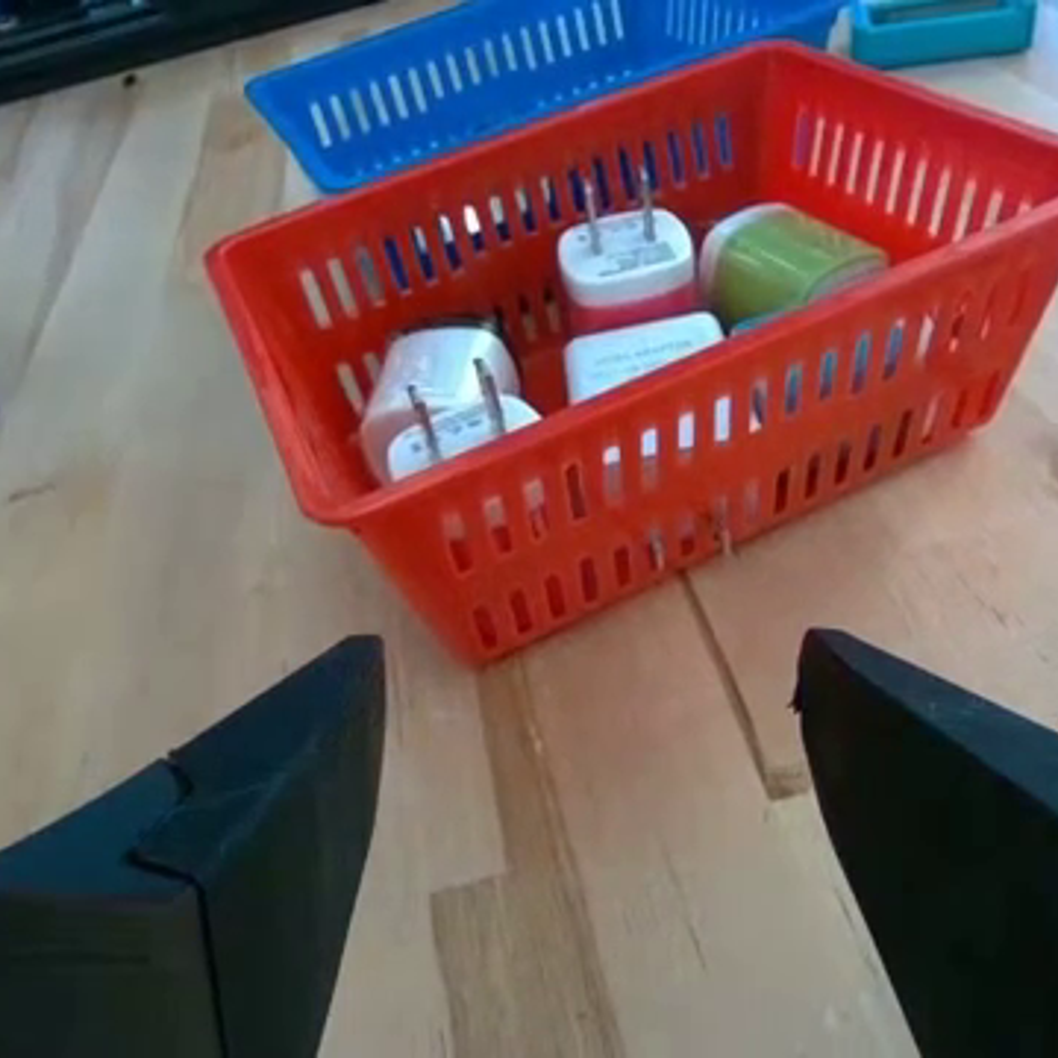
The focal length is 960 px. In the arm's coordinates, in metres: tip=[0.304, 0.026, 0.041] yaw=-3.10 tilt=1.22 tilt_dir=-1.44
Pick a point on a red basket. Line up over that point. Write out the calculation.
Red basket: at (515, 539)
Spot straight below the gripper: (683, 919)
Gap right in the image ≈ -0.017 m
Gap up in the image ≈ 0.050 m
Image right, in the arm's axes = (cos(yaw), sin(yaw)) = (cos(-3.10), sin(-3.10)) = (-0.999, -0.042)
Image up, in the arm's axes = (-sin(yaw), cos(yaw)) = (0.042, -0.999)
Move = gap right * image right + gap up * image up = -0.017 * (-0.999, -0.042) + 0.050 * (0.042, -0.999) = (0.019, -0.049) m
Target = tip + move = (0.304, 0.026) + (0.019, -0.049) = (0.323, -0.023) m
Distance to move = sqrt(0.019^2 + (-0.049)^2) = 0.053 m
Lined up before moving (within 0.02 m)? 0.053 >= 0.02, so no
